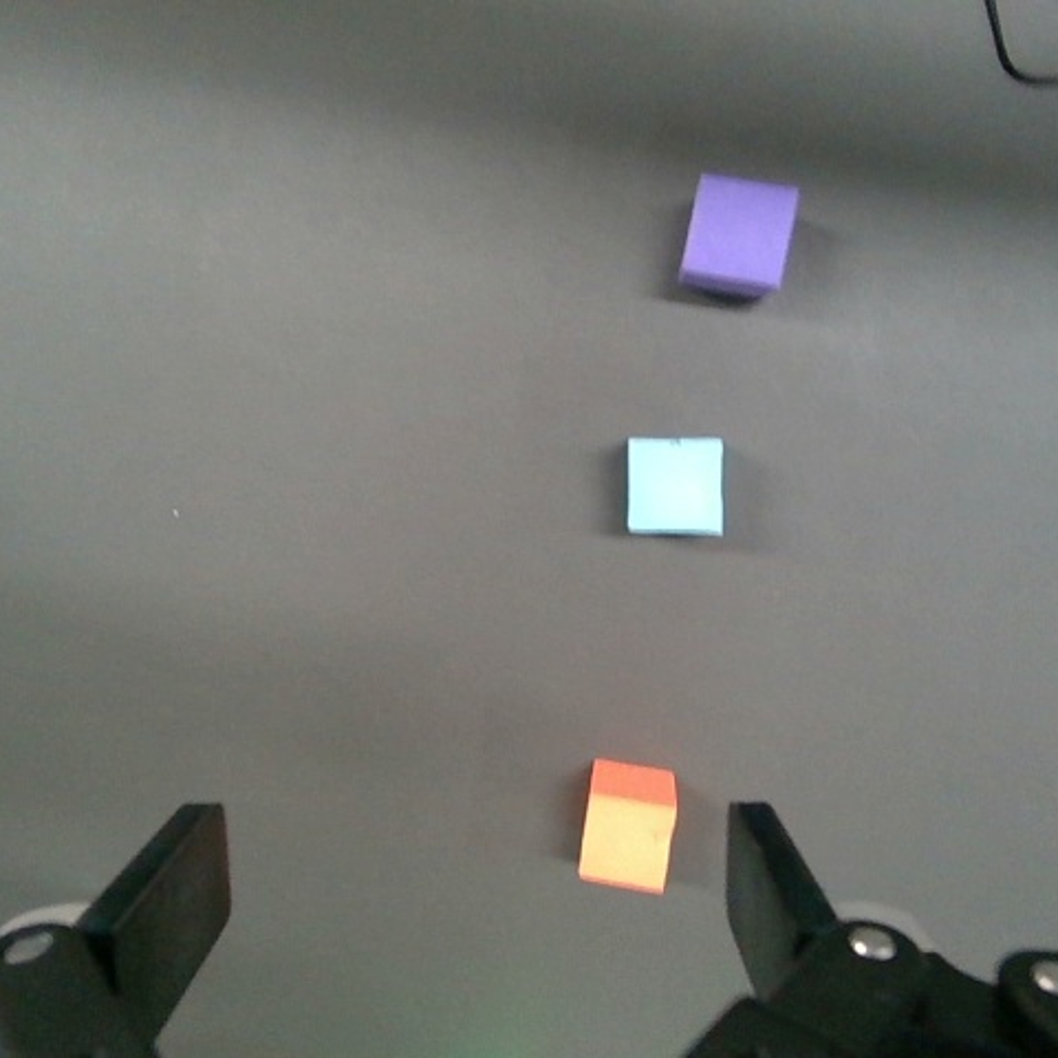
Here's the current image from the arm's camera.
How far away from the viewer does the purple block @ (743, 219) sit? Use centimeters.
54 cm.
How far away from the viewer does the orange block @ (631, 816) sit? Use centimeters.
59 cm.
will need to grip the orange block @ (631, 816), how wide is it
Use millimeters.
58 mm.
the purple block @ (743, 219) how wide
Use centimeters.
6 cm.
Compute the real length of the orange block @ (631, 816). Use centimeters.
9 cm.
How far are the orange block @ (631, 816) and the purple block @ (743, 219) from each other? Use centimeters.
40 cm.
